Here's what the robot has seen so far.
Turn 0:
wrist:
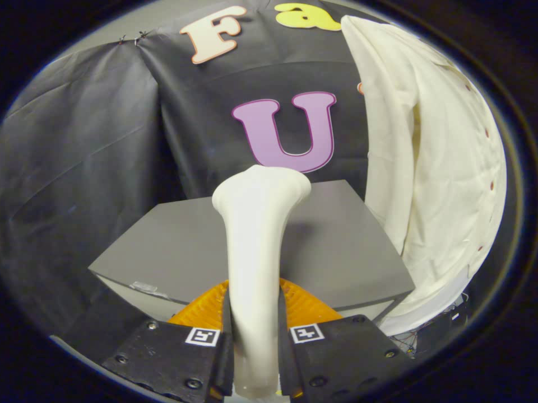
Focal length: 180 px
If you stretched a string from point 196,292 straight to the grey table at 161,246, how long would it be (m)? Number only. 0.147
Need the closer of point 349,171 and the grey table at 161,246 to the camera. grey table at 161,246
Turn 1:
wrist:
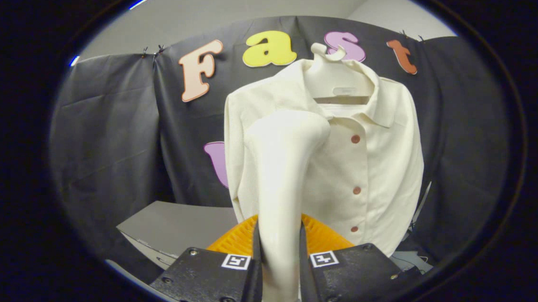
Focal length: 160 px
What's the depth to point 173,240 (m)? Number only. 0.327
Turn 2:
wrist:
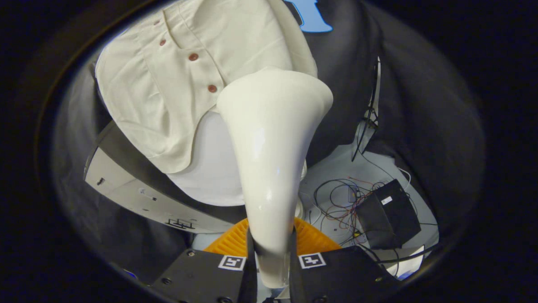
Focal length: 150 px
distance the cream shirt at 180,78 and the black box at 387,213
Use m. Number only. 0.851
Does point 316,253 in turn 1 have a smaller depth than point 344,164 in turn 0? Yes
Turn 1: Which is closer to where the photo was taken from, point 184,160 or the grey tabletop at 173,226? grey tabletop at 173,226
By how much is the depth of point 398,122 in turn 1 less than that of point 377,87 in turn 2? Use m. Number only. 0.489
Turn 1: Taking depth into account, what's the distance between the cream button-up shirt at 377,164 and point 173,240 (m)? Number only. 0.566
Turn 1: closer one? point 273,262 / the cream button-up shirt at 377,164 point 273,262
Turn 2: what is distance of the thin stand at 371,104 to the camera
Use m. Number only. 0.810
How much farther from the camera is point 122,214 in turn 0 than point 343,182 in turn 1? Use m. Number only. 0.195
